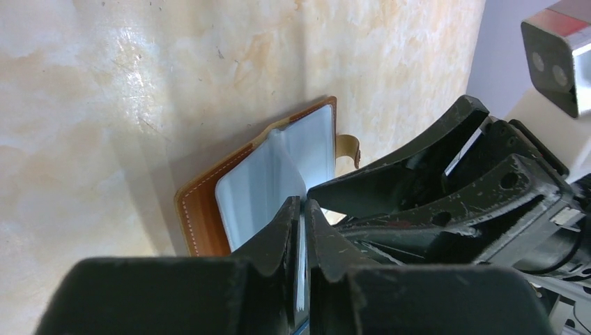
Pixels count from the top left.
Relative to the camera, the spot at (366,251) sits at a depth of 17.0 cm.
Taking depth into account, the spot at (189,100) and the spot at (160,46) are 2.9 cm apart.
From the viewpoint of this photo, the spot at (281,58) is 19.6 cm away.
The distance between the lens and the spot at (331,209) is 21.1 cm.
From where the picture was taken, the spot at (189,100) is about 15.5 cm away.
